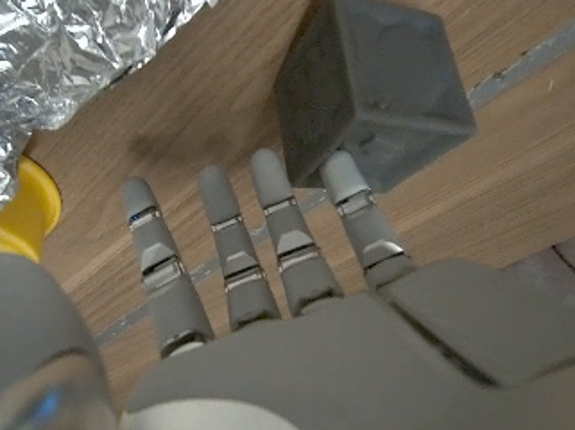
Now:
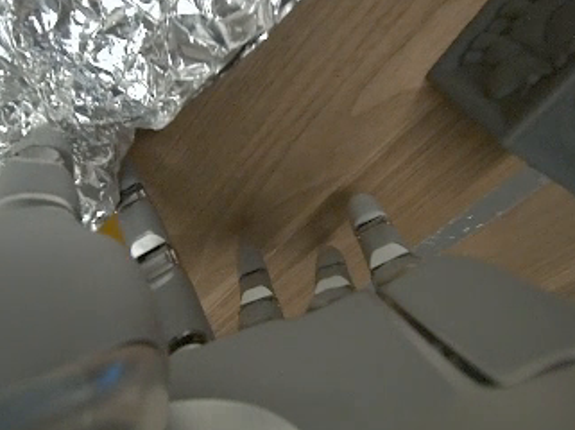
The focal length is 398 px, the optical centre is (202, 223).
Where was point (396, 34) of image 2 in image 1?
[267, 51]
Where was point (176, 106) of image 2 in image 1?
[71, 109]
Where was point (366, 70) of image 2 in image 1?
[242, 76]
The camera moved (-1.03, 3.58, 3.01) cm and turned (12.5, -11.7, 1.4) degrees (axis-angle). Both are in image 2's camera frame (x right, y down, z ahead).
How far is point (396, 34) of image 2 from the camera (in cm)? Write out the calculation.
Same point in image 1: (267, 51)
Lens distortion: small, but non-square pixels can throw off triangulation
Estimated depth ≈ 16.3 cm
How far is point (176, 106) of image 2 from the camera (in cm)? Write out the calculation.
Same point in image 1: (71, 109)
Lens distortion: small, but non-square pixels can throw off triangulation
Estimated depth ≈ 15.1 cm
